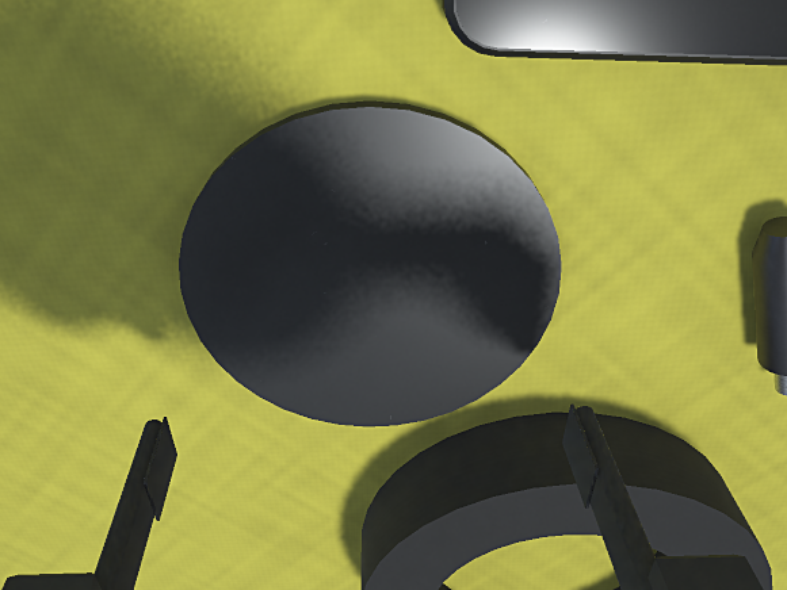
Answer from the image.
Along the gripper's pointing direction, the coaster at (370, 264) lies ahead of the fingertips by 2.5 cm.
The fingertips would draw level with the plug after a forward move of 1.6 cm.
The left/right gap between the gripper fingers and the plug measures 9.0 cm to the right.
The along-axis distance from the fingertips to the surface at (657, 349) works out to 2.6 cm.
Compared with the fingertips, the roll of tape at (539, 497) sits off to the side by 4.3 cm to the right.
The surface at (413, 171) sits 5.7 cm from the gripper's fingertips.
